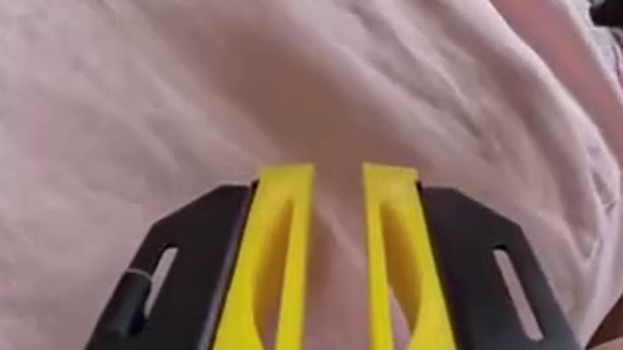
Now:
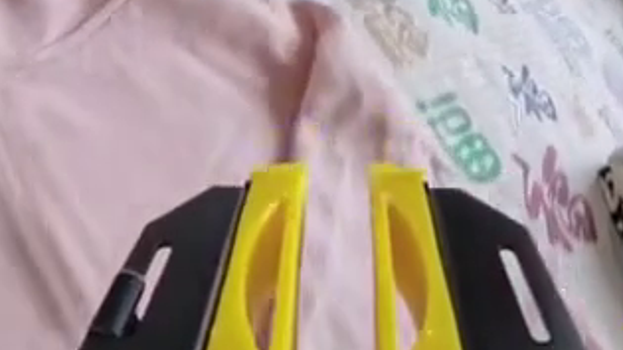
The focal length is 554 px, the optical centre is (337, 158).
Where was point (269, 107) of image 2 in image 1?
out of view
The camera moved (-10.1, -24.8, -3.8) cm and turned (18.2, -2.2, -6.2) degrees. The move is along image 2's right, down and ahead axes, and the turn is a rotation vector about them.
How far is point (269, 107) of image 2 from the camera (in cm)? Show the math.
Match in image 1: out of view, so can't triangulate
Depth ≈ 35.3 cm
